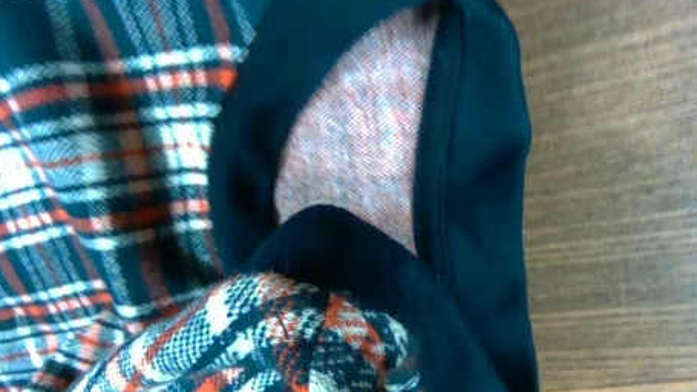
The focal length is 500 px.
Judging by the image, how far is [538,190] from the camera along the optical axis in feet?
0.415

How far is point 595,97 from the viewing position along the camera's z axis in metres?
0.116

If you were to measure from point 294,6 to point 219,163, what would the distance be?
0.049 meters

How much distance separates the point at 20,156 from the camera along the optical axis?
0.166m

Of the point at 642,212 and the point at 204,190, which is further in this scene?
the point at 204,190

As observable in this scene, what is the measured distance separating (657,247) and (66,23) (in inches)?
6.74

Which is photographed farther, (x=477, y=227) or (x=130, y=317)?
(x=130, y=317)

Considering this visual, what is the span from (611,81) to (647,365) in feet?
0.256

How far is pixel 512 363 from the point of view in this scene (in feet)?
0.458

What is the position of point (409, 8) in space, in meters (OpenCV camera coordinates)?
(0.015, -0.045, 0.119)

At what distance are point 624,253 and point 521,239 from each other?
2.5cm

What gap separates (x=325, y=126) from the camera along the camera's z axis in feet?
0.446

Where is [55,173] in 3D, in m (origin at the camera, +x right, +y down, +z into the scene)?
(-0.090, -0.007, 0.151)

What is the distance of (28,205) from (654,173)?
196 mm

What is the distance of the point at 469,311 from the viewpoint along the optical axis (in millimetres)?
135

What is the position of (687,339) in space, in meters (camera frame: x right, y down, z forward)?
(0.089, 0.037, 0.129)

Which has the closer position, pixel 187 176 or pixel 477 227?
pixel 477 227

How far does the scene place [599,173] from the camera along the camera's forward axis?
0.397 feet

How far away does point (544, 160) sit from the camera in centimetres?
12.4

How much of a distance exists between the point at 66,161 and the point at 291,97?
73 millimetres

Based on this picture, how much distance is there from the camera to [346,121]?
5.28 inches
